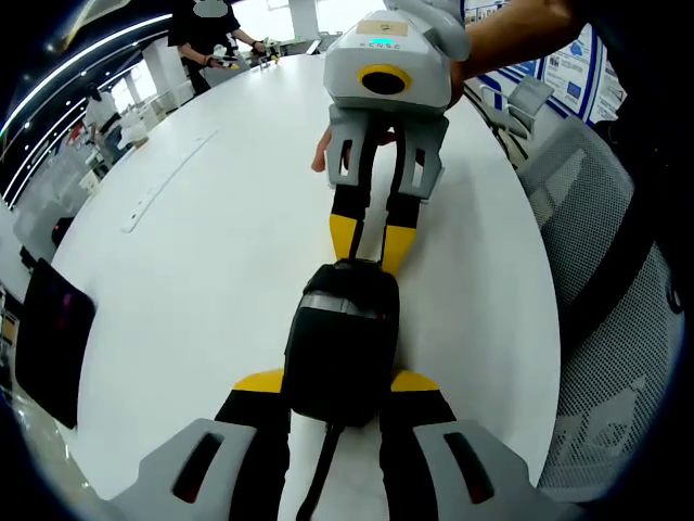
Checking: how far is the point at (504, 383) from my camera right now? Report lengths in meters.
0.138
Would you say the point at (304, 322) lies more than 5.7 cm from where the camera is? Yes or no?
Yes.
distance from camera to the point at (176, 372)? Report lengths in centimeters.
15.6
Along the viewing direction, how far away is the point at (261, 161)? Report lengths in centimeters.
30.4
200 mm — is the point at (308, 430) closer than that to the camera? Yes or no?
Yes.
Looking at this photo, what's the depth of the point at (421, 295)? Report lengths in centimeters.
18.5
